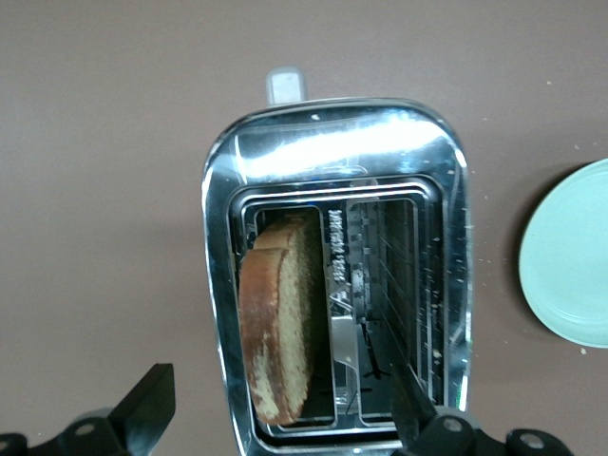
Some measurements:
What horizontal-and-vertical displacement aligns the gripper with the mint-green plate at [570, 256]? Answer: 11.2 inches to the right, 0.7 inches up
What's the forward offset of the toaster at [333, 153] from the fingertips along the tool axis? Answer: 1.5 inches
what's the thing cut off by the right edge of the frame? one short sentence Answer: It's a round mint-green plate.
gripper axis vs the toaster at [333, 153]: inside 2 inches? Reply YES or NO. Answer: NO
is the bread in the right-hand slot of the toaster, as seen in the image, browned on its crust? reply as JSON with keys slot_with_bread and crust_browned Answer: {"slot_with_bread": "left, not right", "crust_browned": true}
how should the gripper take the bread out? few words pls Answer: Pinch gently, lift straight up.
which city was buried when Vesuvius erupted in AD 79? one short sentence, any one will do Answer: Pompeii was buried by the eruption.
